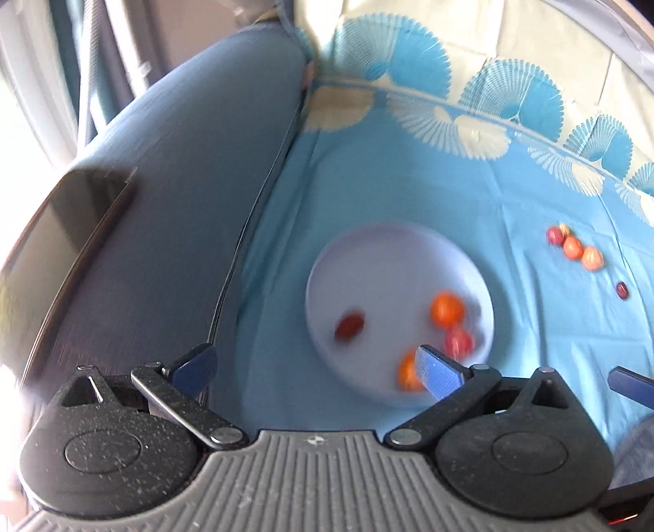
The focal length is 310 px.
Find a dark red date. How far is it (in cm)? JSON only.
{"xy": [350, 325], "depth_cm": 27.7}
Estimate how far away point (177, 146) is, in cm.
22.3
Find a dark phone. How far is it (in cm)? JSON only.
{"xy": [61, 246], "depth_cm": 14.2}
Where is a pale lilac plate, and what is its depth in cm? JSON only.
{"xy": [380, 262], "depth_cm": 32.7}
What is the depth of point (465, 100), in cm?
49.5
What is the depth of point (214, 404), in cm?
20.5
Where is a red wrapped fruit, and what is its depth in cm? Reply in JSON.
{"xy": [459, 341], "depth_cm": 26.0}
